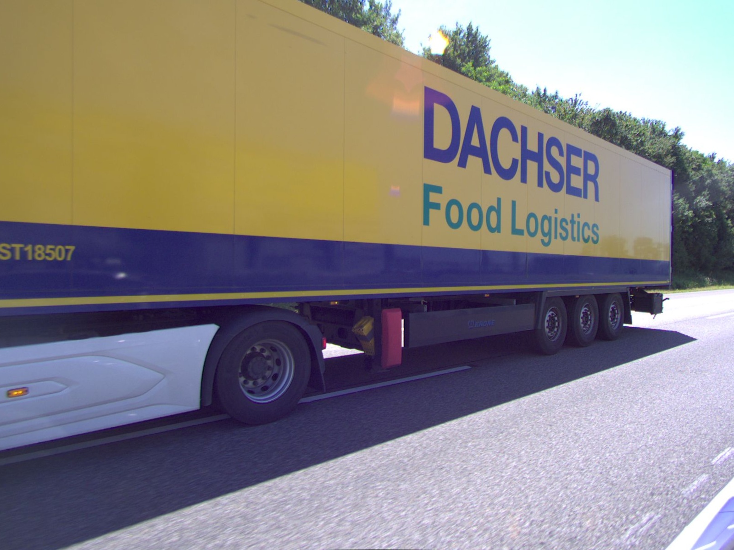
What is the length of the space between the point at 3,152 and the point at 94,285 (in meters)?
1.01

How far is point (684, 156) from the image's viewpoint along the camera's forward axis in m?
47.2

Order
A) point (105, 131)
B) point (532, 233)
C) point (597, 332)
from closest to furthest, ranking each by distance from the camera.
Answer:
point (105, 131) < point (532, 233) < point (597, 332)

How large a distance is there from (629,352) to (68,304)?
27.2ft

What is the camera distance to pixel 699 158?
5156cm

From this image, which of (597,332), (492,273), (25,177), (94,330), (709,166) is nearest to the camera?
(25,177)

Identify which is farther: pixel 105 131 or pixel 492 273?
pixel 492 273

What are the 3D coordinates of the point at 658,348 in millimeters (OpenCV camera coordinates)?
(5489, 1333, 8390)

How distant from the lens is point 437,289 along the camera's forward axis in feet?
18.9

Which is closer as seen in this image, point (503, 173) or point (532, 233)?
point (503, 173)

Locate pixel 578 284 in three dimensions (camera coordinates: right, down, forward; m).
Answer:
(3.87, 0.17, 8.19)

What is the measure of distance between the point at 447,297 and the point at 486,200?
4.72 ft

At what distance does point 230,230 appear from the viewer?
4.19 meters

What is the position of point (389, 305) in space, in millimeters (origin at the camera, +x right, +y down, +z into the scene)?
(297, 385, 5943)

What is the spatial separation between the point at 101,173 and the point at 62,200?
0.41 m

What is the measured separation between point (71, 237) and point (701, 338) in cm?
1153

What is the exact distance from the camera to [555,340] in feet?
25.7

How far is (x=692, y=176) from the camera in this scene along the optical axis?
4795 cm

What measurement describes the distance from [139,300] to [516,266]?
5264 millimetres

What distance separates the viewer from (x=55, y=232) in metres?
3.34

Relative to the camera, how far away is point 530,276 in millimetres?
7124

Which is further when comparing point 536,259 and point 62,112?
point 536,259

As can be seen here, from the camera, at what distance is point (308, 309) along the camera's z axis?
6417mm
